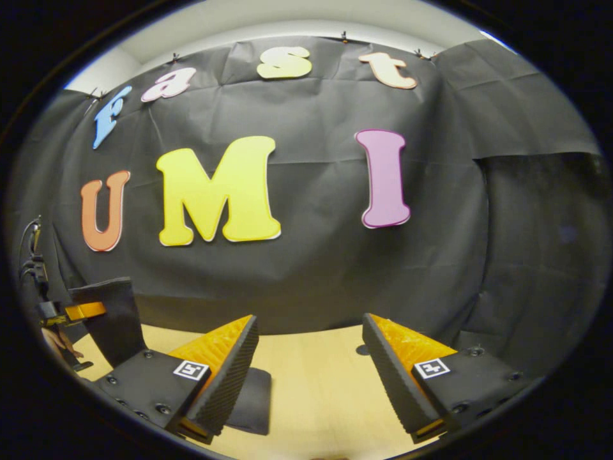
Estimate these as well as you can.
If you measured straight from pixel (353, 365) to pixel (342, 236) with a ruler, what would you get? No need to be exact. 44 cm
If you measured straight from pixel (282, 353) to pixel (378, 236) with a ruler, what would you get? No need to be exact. 51 cm
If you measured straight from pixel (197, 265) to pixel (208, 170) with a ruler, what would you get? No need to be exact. 31 cm
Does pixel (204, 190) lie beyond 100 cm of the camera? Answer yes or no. No
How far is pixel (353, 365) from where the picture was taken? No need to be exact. 46 cm
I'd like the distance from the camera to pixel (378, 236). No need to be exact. 53 cm
